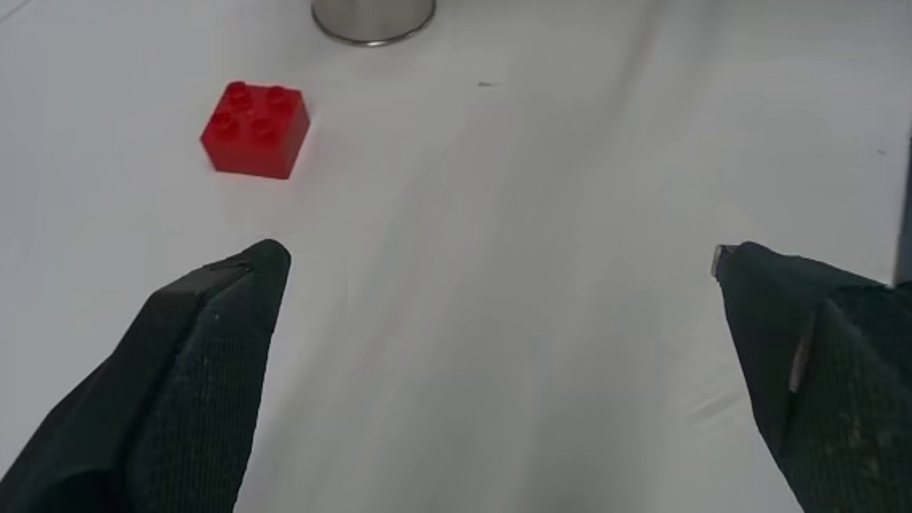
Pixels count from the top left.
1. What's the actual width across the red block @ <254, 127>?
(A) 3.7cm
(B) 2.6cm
(A) 3.7cm
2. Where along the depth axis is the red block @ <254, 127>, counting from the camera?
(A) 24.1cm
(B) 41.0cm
(A) 24.1cm
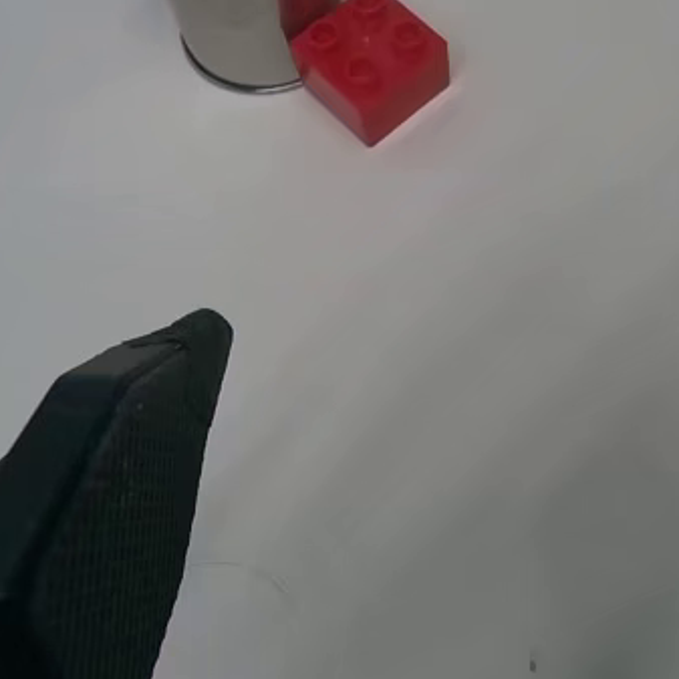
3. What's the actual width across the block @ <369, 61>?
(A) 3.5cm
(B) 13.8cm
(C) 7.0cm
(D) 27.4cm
(A) 3.5cm
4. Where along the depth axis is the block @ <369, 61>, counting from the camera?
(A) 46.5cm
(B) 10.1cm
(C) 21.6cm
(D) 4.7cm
(C) 21.6cm
